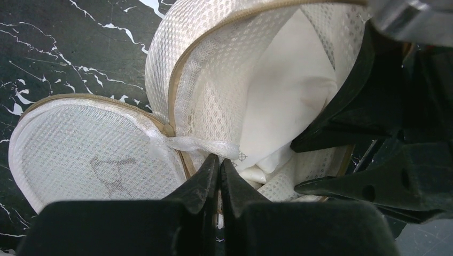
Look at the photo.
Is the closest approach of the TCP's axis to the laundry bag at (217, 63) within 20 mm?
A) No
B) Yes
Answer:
A
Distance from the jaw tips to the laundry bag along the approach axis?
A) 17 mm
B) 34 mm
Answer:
B
